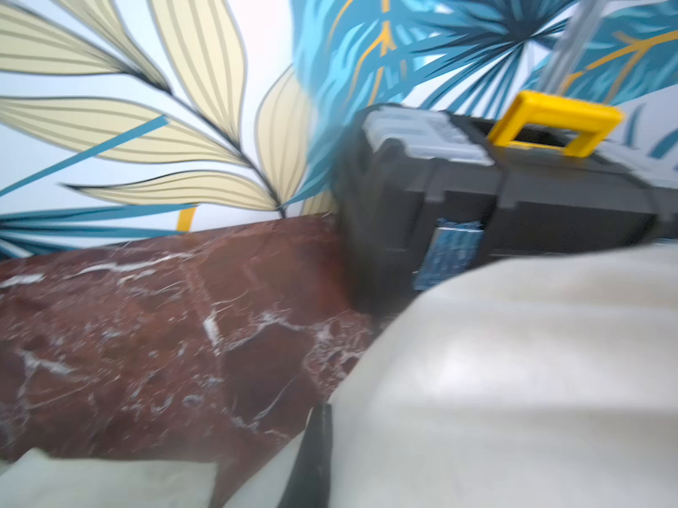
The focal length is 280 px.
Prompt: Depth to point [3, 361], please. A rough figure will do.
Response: 243 mm, roughly.

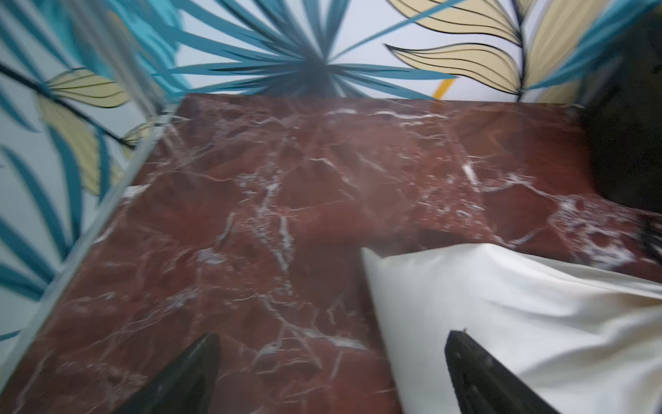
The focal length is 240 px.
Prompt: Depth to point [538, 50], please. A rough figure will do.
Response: 369 mm, roughly.

